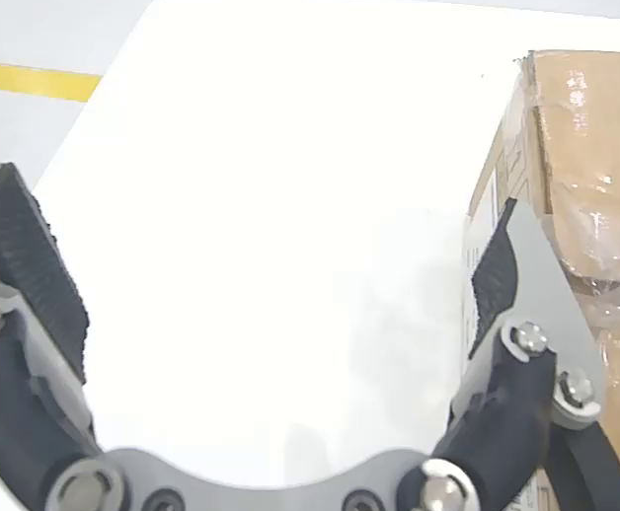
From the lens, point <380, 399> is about 32.4 centimetres away.
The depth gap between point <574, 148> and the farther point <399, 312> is 15.0 centimetres.
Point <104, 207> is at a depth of 39.3 centimetres.
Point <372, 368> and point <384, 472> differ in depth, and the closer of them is point <384, 472>.
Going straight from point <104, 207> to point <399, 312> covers 25.6 centimetres.
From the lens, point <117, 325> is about 35.3 centimetres away.
